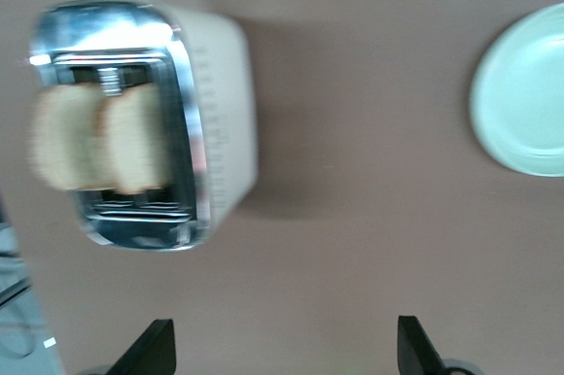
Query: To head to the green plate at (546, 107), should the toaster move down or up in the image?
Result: down
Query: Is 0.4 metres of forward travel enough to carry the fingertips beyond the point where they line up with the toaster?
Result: yes
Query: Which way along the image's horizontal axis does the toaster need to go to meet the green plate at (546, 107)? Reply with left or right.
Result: right
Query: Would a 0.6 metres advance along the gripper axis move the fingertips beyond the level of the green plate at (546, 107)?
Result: yes
